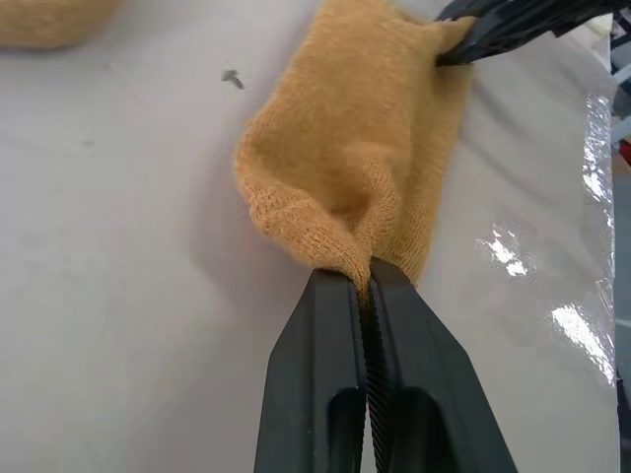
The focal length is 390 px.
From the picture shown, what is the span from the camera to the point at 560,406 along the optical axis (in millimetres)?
123

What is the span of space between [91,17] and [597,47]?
1.107 feet

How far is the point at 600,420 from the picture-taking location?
0.127 metres

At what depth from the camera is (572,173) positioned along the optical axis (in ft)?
0.629

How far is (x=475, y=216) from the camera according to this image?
0.147 meters

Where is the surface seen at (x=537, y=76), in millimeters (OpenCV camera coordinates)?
(129, -95, 224)

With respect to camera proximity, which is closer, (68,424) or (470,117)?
(68,424)

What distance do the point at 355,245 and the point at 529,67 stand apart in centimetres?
20.2

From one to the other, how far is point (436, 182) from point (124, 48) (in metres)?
0.112

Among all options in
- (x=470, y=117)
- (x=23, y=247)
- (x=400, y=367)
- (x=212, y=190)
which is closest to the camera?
(x=400, y=367)

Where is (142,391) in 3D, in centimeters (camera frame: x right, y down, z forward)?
(-3.6, 3.2, 8.0)

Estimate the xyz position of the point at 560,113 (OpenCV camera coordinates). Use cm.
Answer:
(13.6, -7.0, 21.5)

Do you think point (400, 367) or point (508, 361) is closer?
point (400, 367)

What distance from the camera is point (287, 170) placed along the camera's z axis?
115mm

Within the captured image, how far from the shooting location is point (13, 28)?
3.98 inches

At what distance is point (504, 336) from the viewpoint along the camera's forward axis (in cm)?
12.7

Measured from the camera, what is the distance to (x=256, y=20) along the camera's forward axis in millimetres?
147

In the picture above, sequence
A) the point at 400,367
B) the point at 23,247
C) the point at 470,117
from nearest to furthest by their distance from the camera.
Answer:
1. the point at 400,367
2. the point at 23,247
3. the point at 470,117

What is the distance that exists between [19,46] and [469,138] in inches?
6.35

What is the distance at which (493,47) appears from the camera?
177 millimetres

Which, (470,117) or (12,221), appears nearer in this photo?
(12,221)

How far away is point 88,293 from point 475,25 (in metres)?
0.187

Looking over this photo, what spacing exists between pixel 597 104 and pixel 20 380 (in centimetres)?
30.7
